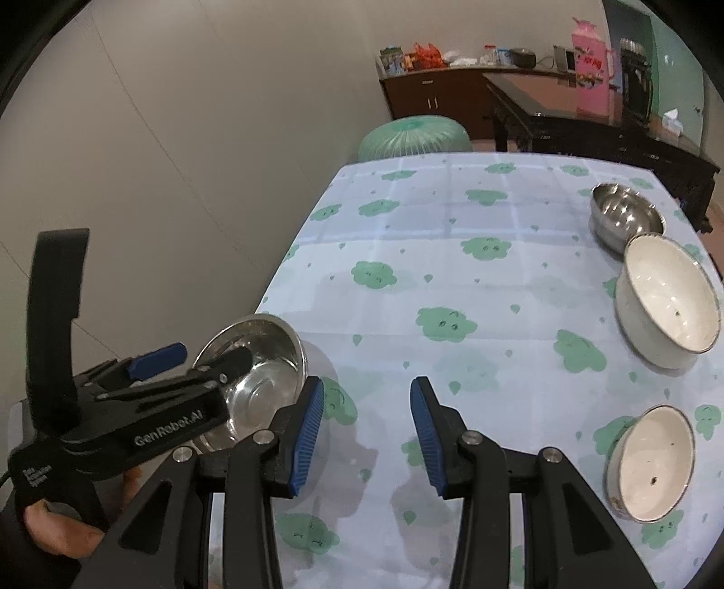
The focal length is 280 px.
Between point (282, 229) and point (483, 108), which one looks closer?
point (282, 229)

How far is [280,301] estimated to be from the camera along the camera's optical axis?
0.393 metres

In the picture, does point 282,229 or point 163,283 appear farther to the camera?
point 282,229

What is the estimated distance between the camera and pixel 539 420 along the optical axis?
0.664 ft

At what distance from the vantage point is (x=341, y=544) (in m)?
0.188

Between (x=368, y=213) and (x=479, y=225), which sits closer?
(x=479, y=225)

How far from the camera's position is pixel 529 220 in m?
0.338

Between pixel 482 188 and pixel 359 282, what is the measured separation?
10.62 inches

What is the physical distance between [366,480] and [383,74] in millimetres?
2765

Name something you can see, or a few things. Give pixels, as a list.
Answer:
- small steel bowl (626, 217)
- large white bowl (664, 303)
- small white bowl (652, 457)

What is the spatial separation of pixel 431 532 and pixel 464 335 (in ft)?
0.647

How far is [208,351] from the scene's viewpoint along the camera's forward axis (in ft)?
0.995

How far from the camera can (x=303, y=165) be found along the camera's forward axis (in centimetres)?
92.0

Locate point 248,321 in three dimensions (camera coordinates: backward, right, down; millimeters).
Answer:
(-305, -136, 12)

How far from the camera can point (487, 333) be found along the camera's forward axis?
27.0cm

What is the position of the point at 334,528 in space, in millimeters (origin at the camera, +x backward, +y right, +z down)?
(-200, -29, 202)

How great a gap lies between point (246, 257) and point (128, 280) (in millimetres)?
351

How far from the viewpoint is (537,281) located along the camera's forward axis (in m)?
0.282
